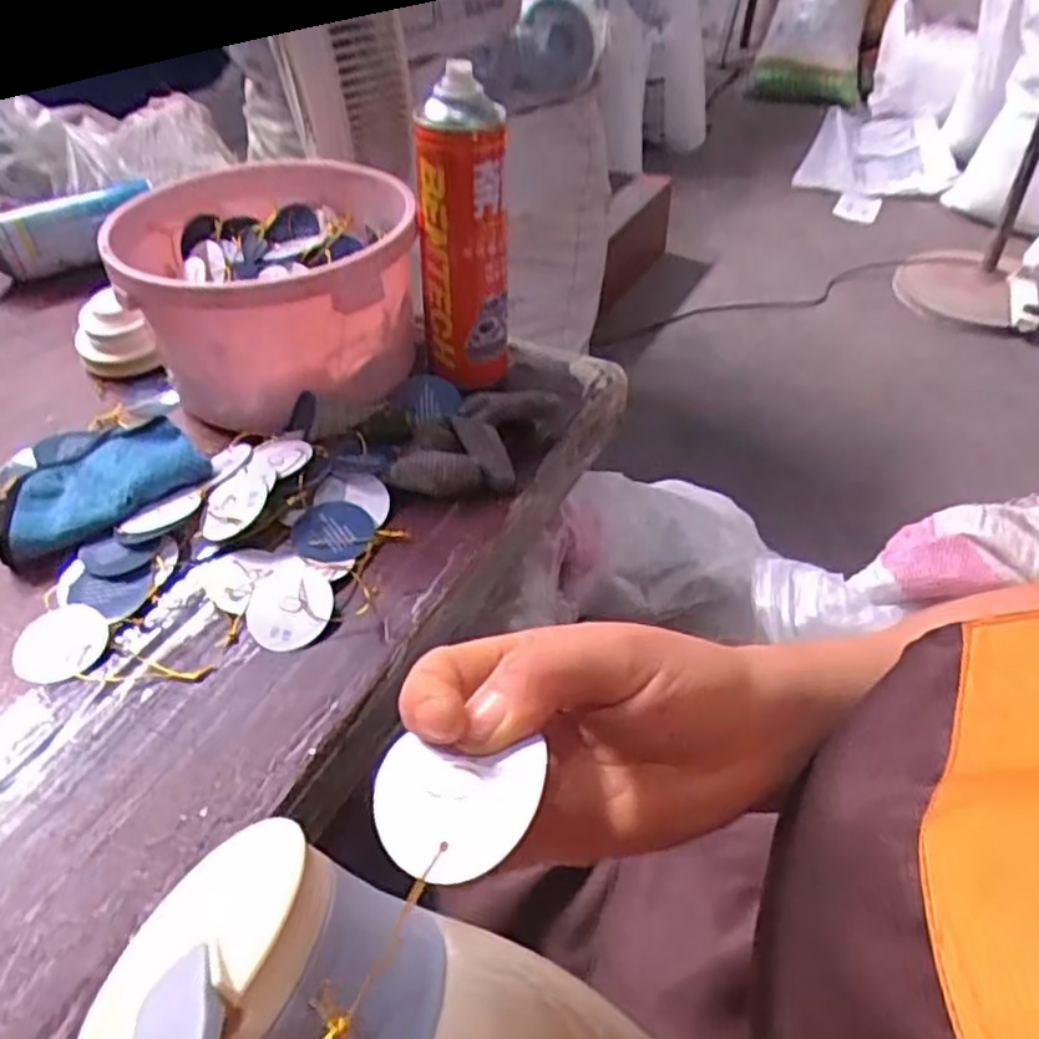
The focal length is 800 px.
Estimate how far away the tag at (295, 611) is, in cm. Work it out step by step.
Edge pixels: (290, 558), (290, 652)
True size ~ 5.6 cm
Apparent size = 652 - 558 = 94 px
Depth = focal length * true size / apparent size = 800 * 5.6 / 94 = 47.7 cm
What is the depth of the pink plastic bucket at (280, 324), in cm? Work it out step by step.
Edge pixels: (97, 249), (414, 249)
True size ~ 24.2 cm
Apparent size = 414 - 97 = 317 px
Depth = focal length * true size / apparent size = 800 * 24.2 / 317 = 61.1 cm
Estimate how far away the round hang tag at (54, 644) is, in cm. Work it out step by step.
Edge pixels: (14, 644), (108, 644)
True size ~ 5.4 cm
Apparent size = 108 - 14 = 94 px
Depth = focal length * true size / apparent size = 800 * 5.4 / 94 = 46.0 cm
